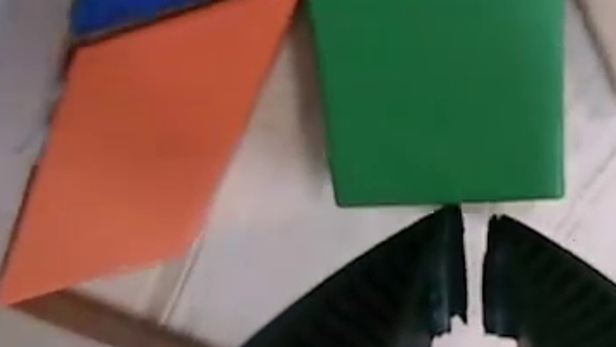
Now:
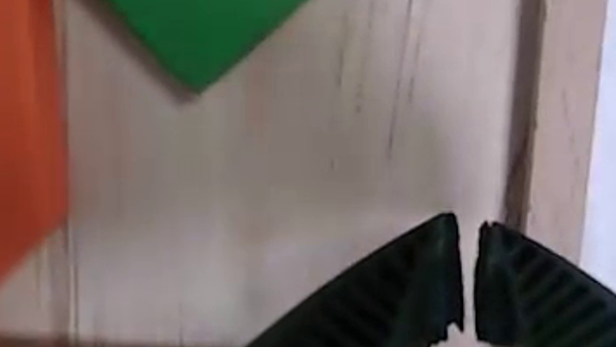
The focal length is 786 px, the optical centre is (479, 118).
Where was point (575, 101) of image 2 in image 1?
out of view
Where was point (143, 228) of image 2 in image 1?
[271, 254]
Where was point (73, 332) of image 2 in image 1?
[165, 318]
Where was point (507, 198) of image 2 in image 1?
hidden
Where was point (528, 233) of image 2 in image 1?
out of view
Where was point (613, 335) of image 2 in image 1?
on the gripper
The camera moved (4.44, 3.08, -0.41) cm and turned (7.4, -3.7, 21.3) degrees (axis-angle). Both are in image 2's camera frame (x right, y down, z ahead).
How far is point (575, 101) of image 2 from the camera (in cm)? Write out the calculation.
In image 1: out of view, so can't triangulate
Depth by eye ~ 12.6 cm
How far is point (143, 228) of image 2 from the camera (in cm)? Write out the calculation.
In image 1: (271, 254)
Lens distortion: small
With the camera's turn undone = (271, 254) rotated by (-7.4, 3.7, -21.3) degrees = (400, 416)
Shift in x = 400 - 143 = 257 px
Pixels from centre = 400 - 479 = -79 px
Depth = (focal length * move right - pixels from centre * move ahead) / shift = (786 * 4.44 - (-79) * (-0.41)) / 257 = (3489.84 - 32.39) / 257 = 3457.45 / 257 = 13.5 cm
